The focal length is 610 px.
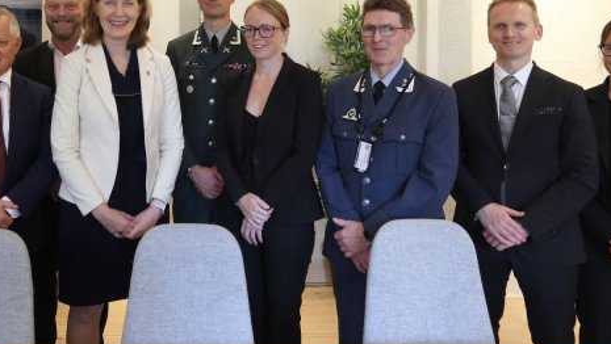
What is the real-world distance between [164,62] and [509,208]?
58.5 inches

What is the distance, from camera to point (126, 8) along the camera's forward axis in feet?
7.79

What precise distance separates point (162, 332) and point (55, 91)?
4.43 feet

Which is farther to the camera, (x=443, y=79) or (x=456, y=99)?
(x=443, y=79)

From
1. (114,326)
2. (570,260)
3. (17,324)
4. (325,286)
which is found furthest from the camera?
(325,286)

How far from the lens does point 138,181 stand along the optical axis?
244 cm

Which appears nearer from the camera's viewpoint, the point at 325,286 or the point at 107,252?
the point at 107,252

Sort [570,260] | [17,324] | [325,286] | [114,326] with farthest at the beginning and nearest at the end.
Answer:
[325,286] > [114,326] > [570,260] > [17,324]

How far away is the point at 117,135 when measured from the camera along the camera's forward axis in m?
2.36

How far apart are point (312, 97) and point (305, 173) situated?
31cm

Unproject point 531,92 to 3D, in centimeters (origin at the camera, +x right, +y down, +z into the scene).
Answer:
(86, -31, 241)

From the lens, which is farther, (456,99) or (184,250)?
(456,99)

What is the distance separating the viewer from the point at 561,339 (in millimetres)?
2444

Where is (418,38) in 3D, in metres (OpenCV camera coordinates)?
(0.80, -0.95, 4.39)

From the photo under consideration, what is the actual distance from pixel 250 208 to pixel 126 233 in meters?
0.49

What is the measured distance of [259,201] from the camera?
7.70 ft

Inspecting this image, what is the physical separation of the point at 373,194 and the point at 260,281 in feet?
1.92

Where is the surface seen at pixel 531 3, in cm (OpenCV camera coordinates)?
(87, -66, 242)

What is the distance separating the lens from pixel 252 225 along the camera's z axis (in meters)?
2.39

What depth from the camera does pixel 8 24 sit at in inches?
92.3

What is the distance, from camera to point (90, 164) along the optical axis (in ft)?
7.72

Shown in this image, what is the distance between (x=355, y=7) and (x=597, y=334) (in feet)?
8.83

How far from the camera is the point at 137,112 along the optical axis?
242 centimetres
